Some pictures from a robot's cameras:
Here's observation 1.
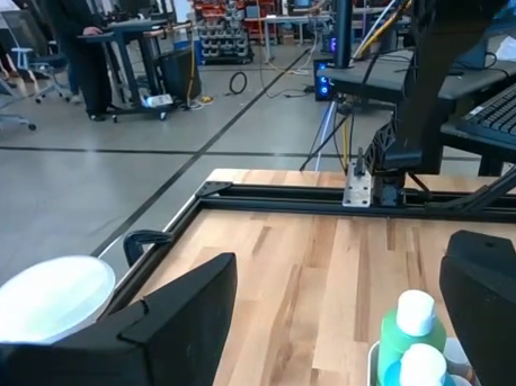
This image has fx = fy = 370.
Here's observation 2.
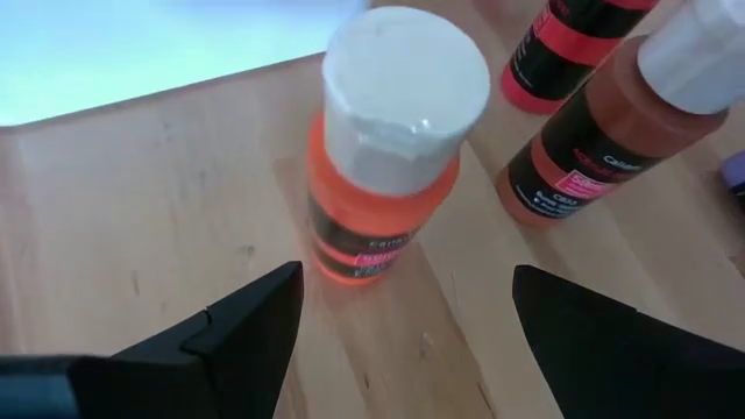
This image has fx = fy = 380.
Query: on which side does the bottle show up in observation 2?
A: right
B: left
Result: A
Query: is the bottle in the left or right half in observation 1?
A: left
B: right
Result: B
